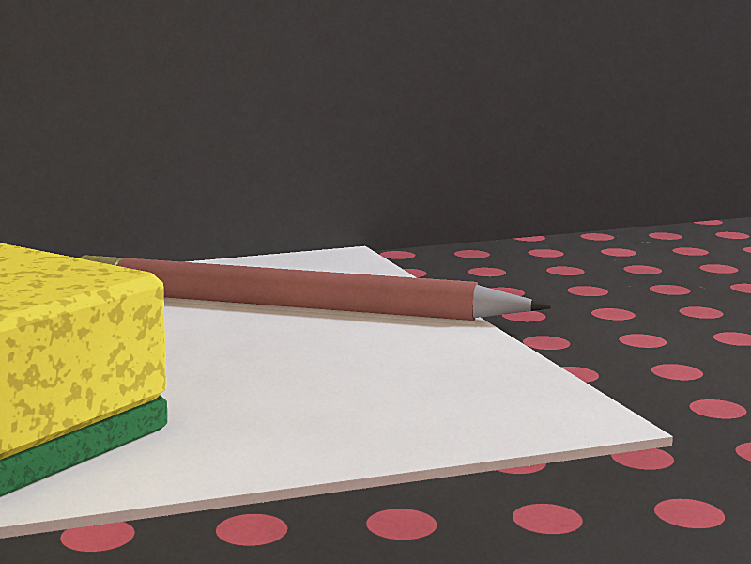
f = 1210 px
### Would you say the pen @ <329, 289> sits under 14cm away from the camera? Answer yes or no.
no

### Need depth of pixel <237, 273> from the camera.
~31.7cm

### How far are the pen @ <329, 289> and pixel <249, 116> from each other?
~8.0cm

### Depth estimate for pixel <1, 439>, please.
~19.8cm

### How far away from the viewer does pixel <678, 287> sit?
~35.2cm

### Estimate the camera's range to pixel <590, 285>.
~35.3cm

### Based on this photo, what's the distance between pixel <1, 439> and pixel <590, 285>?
~20.0cm

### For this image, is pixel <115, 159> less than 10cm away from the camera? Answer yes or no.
no

